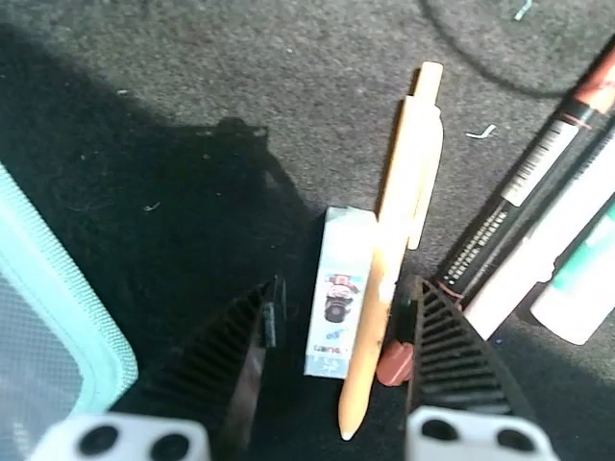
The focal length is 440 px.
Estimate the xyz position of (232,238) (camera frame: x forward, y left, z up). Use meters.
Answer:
(0.163, 0.027, -0.006)

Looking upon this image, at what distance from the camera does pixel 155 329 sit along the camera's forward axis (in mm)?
176

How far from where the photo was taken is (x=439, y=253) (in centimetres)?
16.2

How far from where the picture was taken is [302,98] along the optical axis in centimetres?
14.5

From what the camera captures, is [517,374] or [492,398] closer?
[492,398]

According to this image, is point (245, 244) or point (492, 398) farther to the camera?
point (245, 244)

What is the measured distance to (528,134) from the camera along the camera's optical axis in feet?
0.484

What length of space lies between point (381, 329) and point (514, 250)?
2.24 inches

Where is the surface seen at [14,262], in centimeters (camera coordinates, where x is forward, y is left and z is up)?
(16.1, 10.6, -1.4)

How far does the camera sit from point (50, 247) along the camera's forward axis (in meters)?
0.162

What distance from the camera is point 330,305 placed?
162mm

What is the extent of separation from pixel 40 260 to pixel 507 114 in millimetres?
172

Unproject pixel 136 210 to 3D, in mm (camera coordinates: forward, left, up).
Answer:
(160, 61, 5)

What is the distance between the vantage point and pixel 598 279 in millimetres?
155

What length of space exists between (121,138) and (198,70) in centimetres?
3.6

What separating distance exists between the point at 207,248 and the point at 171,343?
4.6cm

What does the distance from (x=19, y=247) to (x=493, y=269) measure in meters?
0.174

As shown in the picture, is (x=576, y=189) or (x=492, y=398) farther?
(x=576, y=189)

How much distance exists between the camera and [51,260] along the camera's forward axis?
0.530 ft

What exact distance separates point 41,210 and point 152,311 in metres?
0.055

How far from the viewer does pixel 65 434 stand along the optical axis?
7.6 centimetres
